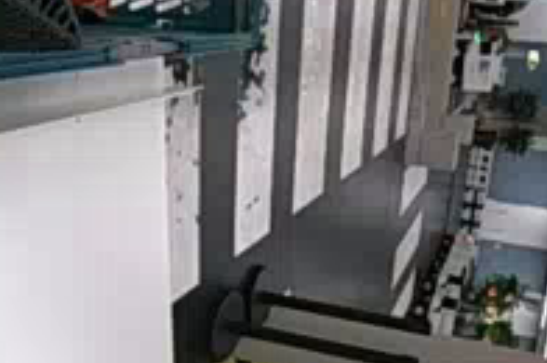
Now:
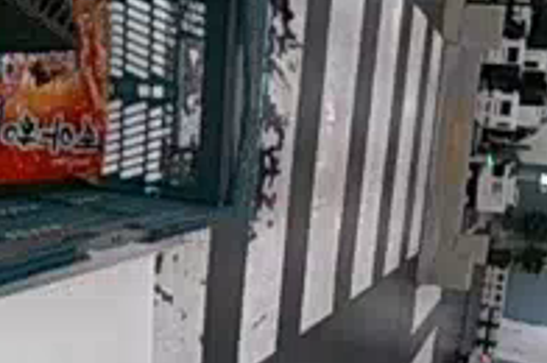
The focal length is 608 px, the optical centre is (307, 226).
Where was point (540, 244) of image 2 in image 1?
[525, 124]
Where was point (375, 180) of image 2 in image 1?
[362, 59]
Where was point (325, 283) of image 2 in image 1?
[315, 164]
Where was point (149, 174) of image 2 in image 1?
[159, 4]
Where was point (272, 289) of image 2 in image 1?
[263, 169]
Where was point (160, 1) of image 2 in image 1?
out of view
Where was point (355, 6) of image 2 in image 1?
out of view
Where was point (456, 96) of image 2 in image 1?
out of view
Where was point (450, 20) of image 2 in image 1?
out of view
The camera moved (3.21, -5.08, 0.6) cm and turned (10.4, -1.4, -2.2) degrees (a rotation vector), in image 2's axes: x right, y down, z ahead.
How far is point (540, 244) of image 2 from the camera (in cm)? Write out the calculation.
In image 1: (525, 124)
Lens distortion: small
Without the rotation = (525, 124) rotated by (-10.4, 1.4, 2.2) degrees = (541, 244)
Parallax in x = 541 − 540 = 1 px, too small to triangulate
Depth ≈ 1469.7 cm
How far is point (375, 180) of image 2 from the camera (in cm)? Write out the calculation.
In image 1: (362, 59)
Lens distortion: small
Without the rotation = (362, 59) rotated by (-10.4, 1.4, 2.2) degrees = (379, 175)
Parallax in y = 175 − 180 = -5 px, too small to triangulate
Depth ≈ 442.1 cm
